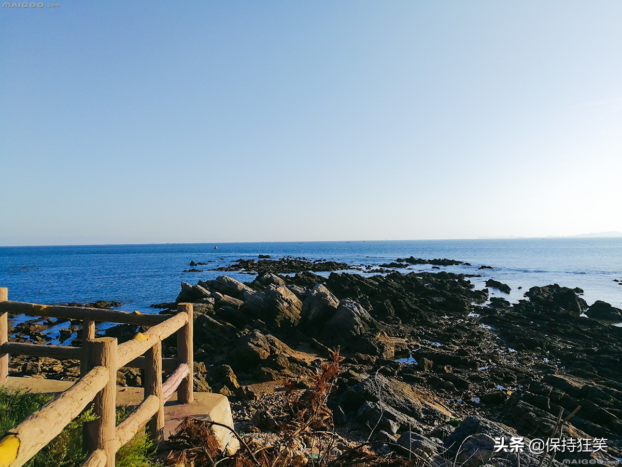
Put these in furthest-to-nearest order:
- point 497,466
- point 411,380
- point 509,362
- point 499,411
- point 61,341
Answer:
1. point 61,341
2. point 509,362
3. point 411,380
4. point 499,411
5. point 497,466

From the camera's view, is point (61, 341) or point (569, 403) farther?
point (61, 341)

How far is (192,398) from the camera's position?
4.73 m

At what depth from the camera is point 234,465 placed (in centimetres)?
280

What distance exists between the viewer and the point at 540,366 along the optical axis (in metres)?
13.7

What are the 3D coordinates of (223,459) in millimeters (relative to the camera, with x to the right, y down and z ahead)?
(-598, 1536, 2508)

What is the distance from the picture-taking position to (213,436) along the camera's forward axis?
3074 mm

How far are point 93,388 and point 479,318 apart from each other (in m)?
24.3

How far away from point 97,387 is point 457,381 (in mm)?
11324

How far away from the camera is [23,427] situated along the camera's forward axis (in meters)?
1.85

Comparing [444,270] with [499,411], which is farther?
[444,270]

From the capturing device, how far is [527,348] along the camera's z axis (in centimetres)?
1617

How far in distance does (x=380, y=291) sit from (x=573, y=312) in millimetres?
12795

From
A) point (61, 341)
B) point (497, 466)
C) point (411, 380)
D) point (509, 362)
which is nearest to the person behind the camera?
point (497, 466)

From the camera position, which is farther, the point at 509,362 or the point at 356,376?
the point at 509,362

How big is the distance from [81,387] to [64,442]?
4.10 feet

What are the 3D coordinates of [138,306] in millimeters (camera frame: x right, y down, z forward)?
(-13104, 5577, 28016)

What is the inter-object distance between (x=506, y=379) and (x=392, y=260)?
68.7 meters

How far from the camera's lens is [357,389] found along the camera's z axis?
28.9 ft

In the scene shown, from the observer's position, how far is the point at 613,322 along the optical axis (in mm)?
22922

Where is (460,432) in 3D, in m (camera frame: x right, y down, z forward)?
(2.63, 3.49, 6.48)

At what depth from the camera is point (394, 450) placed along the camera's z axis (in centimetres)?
559

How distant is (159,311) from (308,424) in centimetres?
2553
